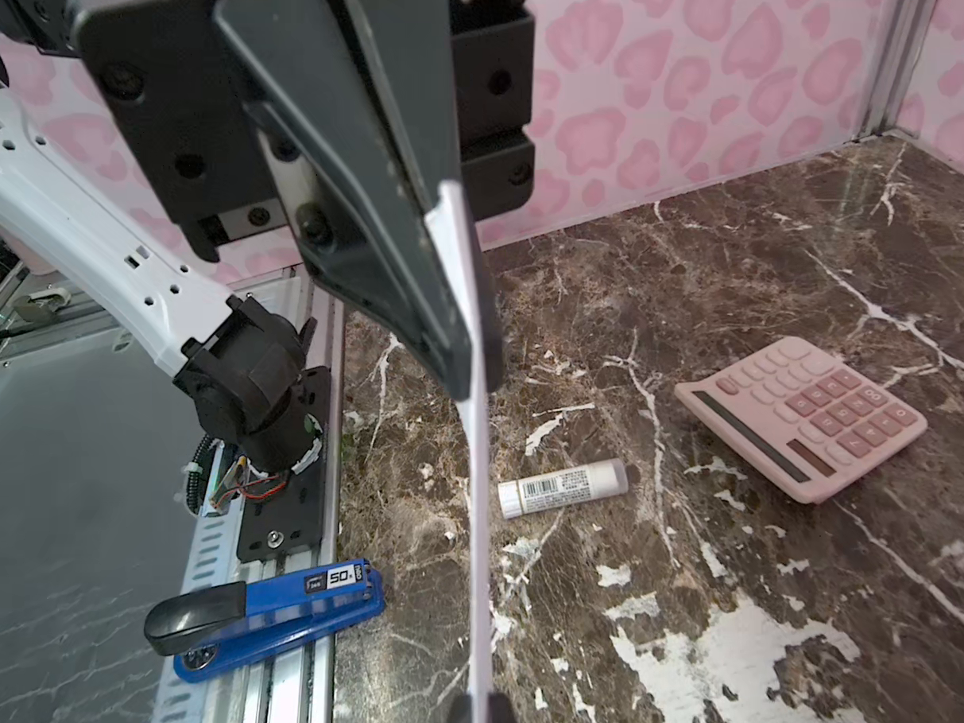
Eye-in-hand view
Query: To push the white glue stick at (596, 480) toward the pink calculator at (808, 421), which side of the white glue stick at (596, 480) does my hand go on, right or left, from the camera's view?
(A) right
(B) left
Result: B
Query: Would a right-to-left scan of this photo reach the pink calculator at (808, 421) before the white glue stick at (596, 480)?
(A) no
(B) yes
Result: B
